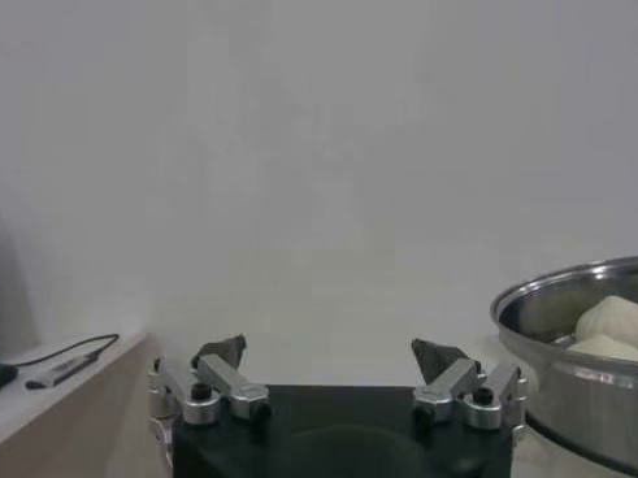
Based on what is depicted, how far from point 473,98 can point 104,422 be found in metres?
0.81

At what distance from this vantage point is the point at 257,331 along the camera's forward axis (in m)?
0.70

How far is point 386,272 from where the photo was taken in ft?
2.21

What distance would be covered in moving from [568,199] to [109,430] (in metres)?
0.84

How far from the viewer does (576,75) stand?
2.040 feet

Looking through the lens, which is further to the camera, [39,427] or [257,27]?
[39,427]

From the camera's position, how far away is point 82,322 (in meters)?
0.72

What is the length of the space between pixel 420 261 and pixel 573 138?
288 millimetres

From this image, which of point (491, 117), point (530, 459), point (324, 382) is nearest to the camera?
point (530, 459)

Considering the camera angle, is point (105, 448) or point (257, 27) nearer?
point (257, 27)

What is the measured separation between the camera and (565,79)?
62.4 cm

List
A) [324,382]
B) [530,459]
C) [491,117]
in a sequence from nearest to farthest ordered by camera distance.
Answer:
[530,459] < [491,117] < [324,382]

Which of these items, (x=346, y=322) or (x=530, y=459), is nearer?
(x=530, y=459)

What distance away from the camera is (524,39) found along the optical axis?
62.3 centimetres

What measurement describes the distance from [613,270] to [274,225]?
1.469 feet

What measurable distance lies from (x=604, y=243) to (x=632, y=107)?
0.20m

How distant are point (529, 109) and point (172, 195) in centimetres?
56.3

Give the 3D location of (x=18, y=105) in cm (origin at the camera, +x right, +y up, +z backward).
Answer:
(-49.2, 21.8, -68.8)

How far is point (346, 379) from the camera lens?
0.70 metres

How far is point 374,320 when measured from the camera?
2.242 feet

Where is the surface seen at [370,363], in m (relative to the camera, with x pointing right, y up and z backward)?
(0.084, -0.201, -0.692)

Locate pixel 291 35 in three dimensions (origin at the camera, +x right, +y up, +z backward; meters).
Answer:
(-0.042, 0.309, -0.649)

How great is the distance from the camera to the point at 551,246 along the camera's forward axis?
0.65 meters
